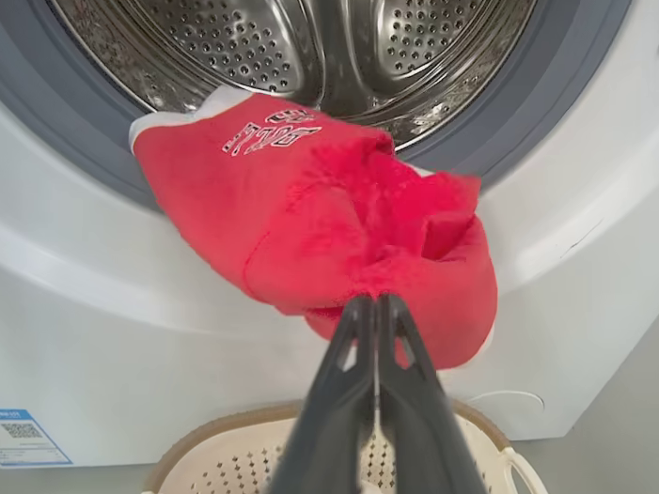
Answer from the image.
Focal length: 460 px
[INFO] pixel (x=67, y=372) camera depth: 0.37 meters
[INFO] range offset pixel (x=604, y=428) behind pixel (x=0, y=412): 0.12 meters
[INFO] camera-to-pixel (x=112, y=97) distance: 0.30 meters
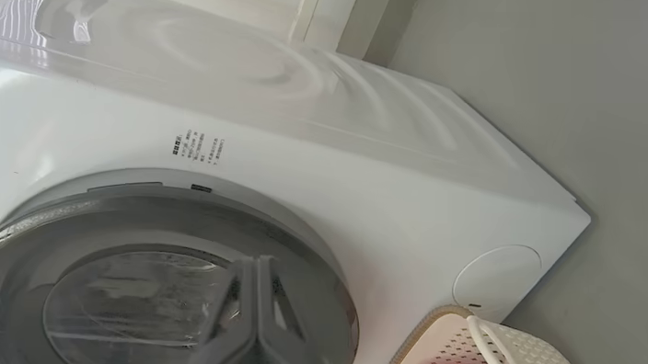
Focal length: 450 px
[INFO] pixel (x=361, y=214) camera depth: 0.48 meters
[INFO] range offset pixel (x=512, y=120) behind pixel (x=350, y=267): 0.36 meters
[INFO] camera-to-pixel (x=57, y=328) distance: 0.46 meters
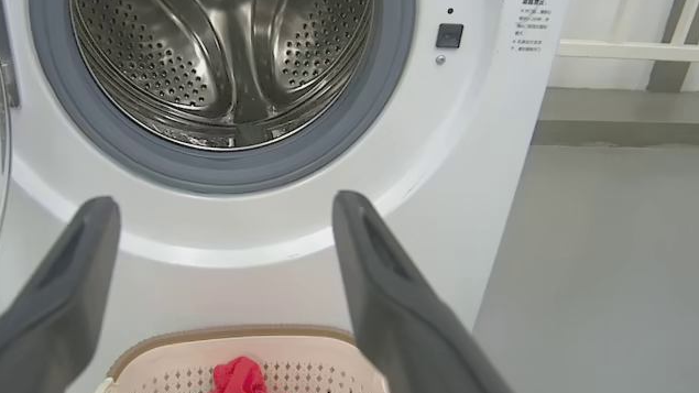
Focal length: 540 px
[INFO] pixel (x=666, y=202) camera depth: 1.33 meters
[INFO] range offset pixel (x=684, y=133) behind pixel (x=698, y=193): 0.22 meters
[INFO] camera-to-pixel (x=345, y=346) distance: 0.61 meters
